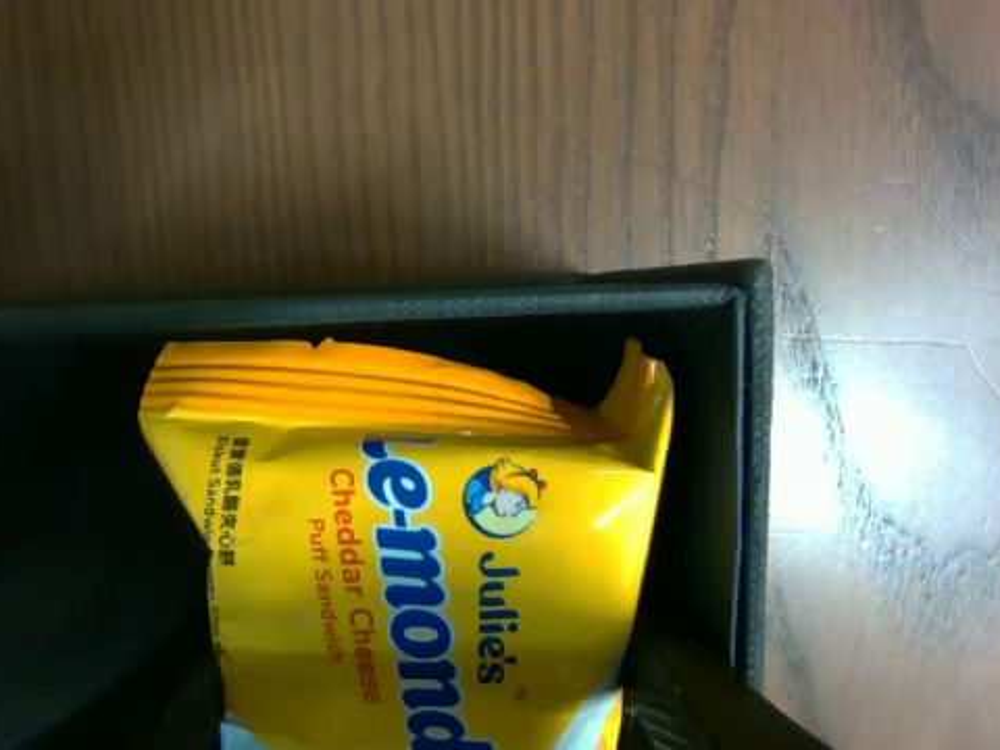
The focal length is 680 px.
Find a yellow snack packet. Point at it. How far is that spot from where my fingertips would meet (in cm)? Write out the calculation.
Where the fingertips would meet: at (420, 615), depth ≈ 9.5 cm
Yellow snack packet: at (423, 503), depth ≈ 7.0 cm
Ahead = object depth − fingertip depth = 7.0 − 9.5 = -2.5 cm
Right of the fingertips ≈ 0.1 cm
Down from the fingertips ≈ -2.1 cm
Straight-line distance = √(ahead² + right² + down²) = √((-2.5)² + 0.1² + (-2.1)²) = 3.3 cm
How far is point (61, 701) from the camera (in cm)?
15.7
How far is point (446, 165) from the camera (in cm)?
14.4
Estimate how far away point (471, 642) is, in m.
0.072
